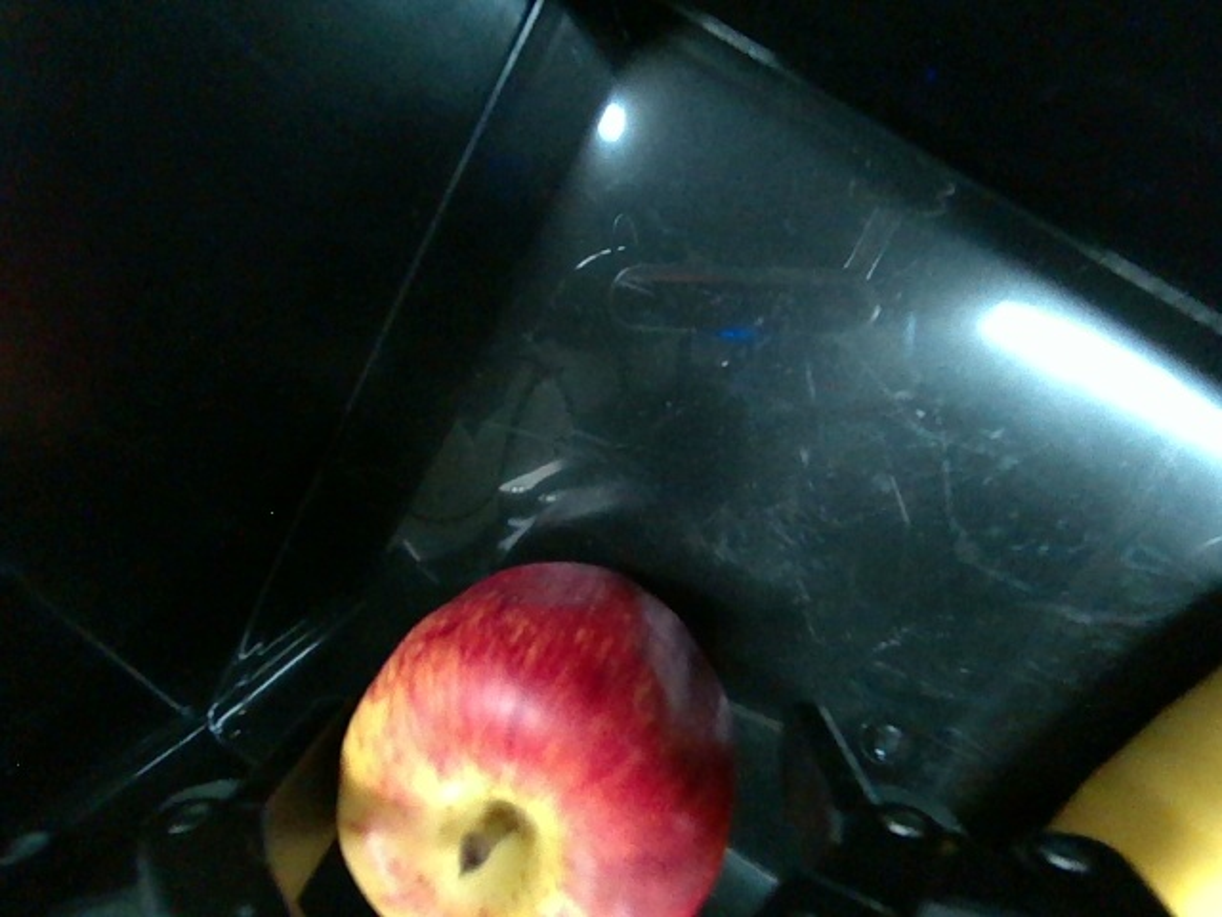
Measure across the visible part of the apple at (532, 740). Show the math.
Real size ≈ 6.7 cm
Endpoints: (344, 740), (730, 740)
Size in the image = 730 - 344 = 386 px
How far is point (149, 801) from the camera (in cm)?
17.8
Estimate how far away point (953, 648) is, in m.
0.16
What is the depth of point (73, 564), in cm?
12.3
